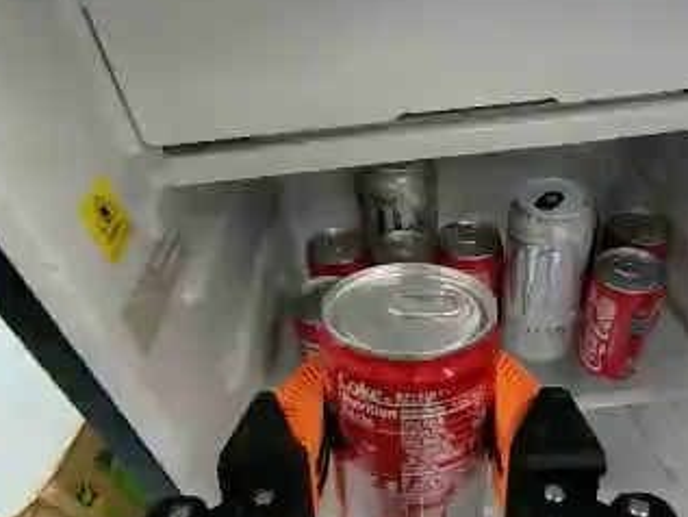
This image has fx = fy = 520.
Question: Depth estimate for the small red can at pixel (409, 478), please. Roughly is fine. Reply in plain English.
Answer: From the lens, the small red can at pixel (409, 478) is about 16 cm away.

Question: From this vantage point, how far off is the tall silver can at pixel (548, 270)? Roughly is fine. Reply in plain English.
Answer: The range from the camera to the tall silver can at pixel (548, 270) is 38 cm.

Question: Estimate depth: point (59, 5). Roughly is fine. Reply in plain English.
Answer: Along the camera's viewing axis, point (59, 5) is 22 cm out.

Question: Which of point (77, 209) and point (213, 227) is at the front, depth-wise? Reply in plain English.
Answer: From the camera's viewpoint, the closer of point (77, 209) and point (213, 227) is point (77, 209).

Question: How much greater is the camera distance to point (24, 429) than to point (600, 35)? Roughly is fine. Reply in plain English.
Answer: The range offset of point (24, 429) beyond point (600, 35) is 78 cm.

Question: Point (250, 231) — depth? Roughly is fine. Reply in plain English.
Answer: In camera coordinates, point (250, 231) has a depth of 46 cm.

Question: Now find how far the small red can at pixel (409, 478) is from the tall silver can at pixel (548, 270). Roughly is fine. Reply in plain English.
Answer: Measured point to point, the tall silver can at pixel (548, 270) and the small red can at pixel (409, 478) are 27 cm apart.

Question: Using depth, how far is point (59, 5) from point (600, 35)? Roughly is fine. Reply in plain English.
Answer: In the real scene, point (59, 5) and point (600, 35) are separated by 23 cm, point to point.

